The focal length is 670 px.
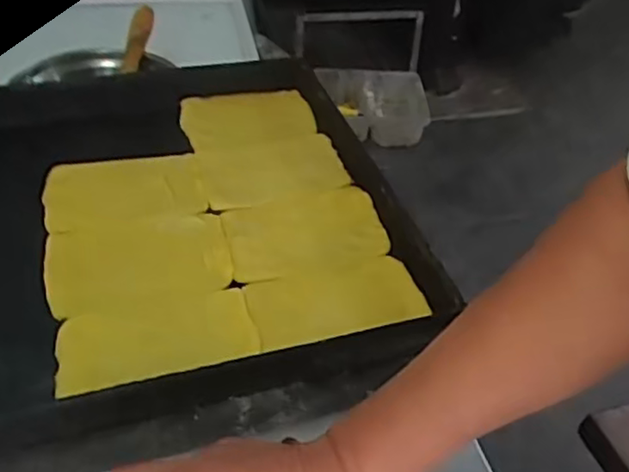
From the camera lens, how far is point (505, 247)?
1.81 metres

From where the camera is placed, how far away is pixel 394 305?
546 millimetres

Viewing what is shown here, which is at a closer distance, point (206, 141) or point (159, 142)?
point (206, 141)

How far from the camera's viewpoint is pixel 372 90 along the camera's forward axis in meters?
2.20

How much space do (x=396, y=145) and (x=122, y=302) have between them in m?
1.75

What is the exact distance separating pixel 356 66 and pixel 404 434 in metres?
1.87

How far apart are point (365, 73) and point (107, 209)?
167.6 centimetres

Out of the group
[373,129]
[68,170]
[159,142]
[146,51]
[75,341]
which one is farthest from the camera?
[373,129]

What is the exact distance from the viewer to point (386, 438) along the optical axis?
0.36 m

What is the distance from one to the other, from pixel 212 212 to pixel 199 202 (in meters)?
0.01

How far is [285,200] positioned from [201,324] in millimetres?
151

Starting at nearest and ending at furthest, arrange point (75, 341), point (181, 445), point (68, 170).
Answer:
point (181, 445)
point (75, 341)
point (68, 170)

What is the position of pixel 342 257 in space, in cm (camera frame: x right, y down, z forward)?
(2.5, 1.9, 58.5)

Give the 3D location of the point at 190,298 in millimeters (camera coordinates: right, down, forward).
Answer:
(-100, 50, 541)

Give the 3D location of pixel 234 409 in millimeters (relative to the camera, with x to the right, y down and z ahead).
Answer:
(-56, 122, 472)

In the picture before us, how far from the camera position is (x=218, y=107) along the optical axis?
0.70 meters

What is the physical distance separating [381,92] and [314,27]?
305 mm

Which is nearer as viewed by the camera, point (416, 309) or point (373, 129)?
point (416, 309)

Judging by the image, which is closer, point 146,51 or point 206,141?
point 206,141

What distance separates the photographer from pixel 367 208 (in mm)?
622

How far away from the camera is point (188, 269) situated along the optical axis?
551 mm

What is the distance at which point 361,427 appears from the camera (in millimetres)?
362

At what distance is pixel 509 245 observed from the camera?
1805mm
